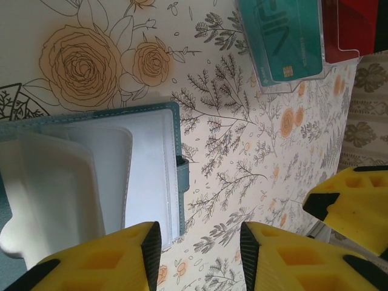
quick one: wrist camera frame, up or down for the fingers to point at the teal chip card seen at (285, 40)
A. down B. up
=> B. up
Which side of the fingers is the teal chip card seen at (285, 40) on, and how far over?
A. 72mm left B. 72mm right
=> B. 72mm right
70mm forward along the gripper axis — would that still leave it short of the teal chip card seen at (285, 40)?
A. No B. Yes
=> B. Yes
